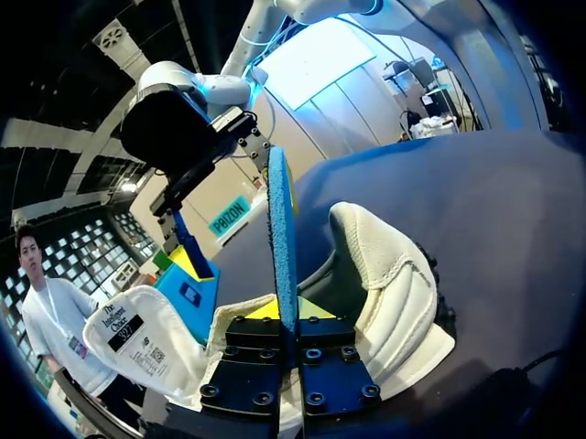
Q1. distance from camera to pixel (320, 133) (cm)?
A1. 202.4 cm

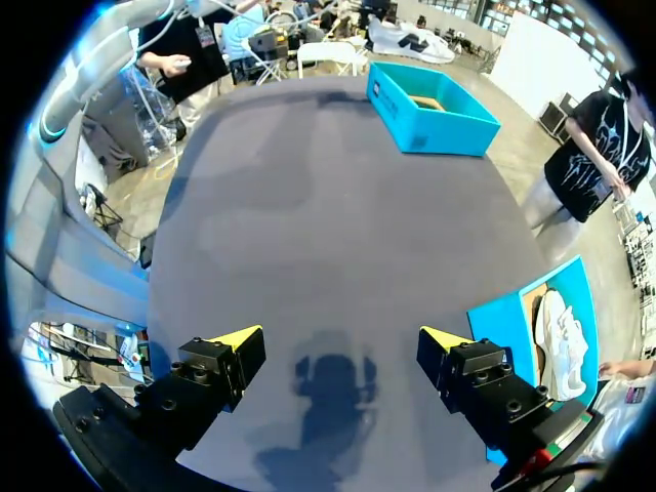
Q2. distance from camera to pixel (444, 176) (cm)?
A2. 48.0 cm

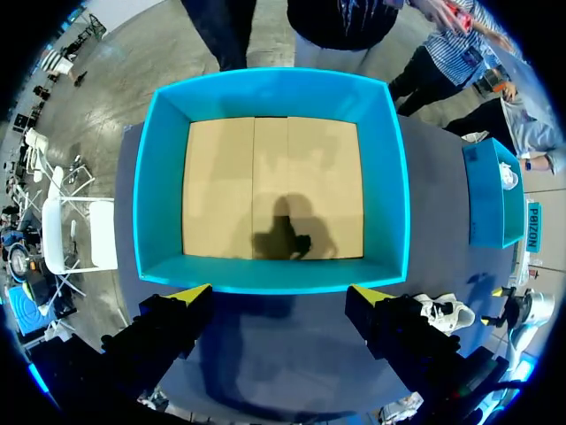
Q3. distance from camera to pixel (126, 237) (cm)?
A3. 33.9 cm

